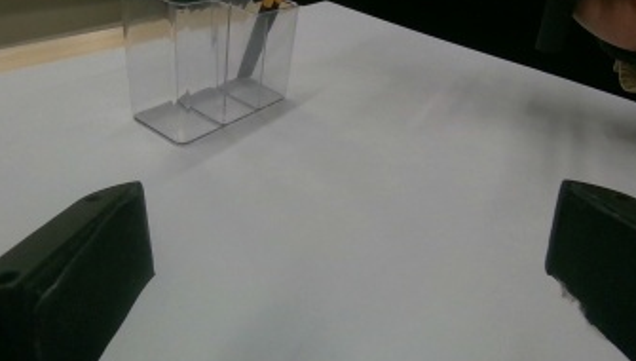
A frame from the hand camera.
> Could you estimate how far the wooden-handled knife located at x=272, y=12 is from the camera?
About 30.5 cm.
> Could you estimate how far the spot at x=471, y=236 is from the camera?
About 27.0 cm.
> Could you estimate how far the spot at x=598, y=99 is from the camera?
About 51.3 cm.
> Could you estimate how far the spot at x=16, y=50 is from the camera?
About 41.2 cm.
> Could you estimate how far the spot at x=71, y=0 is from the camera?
About 137.4 cm.
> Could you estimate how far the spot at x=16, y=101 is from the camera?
About 30.5 cm.
